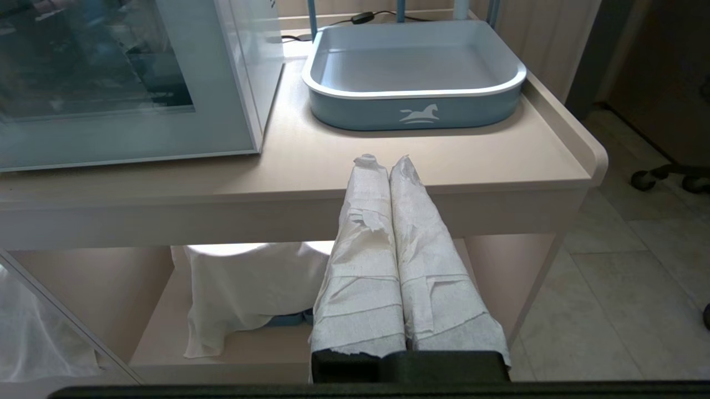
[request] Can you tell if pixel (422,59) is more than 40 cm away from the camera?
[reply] yes
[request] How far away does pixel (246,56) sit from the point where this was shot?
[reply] 45.1 cm
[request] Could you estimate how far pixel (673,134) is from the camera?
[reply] 185.3 cm
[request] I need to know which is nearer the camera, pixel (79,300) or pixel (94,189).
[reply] pixel (94,189)
